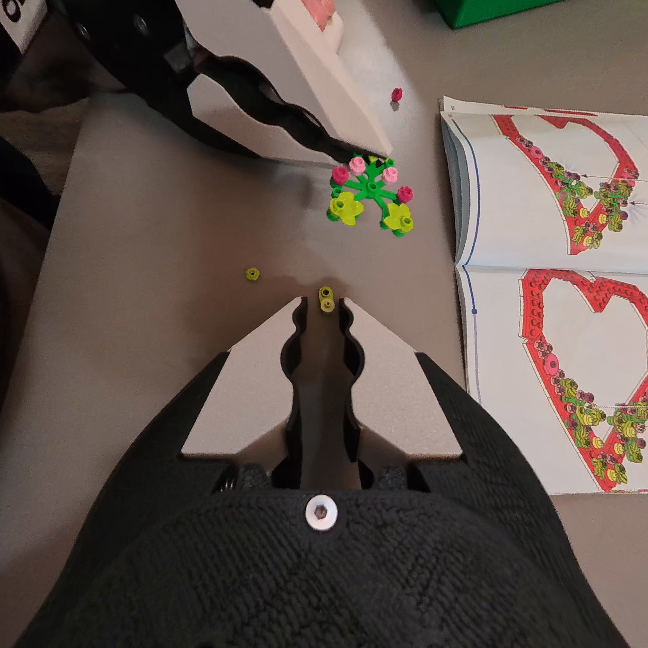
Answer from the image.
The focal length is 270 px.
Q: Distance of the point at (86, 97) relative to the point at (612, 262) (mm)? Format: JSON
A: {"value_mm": 358}
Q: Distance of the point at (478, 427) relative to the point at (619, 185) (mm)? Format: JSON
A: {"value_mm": 199}
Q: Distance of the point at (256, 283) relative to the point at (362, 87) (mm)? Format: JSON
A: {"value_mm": 164}
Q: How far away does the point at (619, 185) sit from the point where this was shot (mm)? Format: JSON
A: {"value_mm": 163}
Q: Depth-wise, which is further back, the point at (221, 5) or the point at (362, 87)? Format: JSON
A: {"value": "point at (362, 87)"}
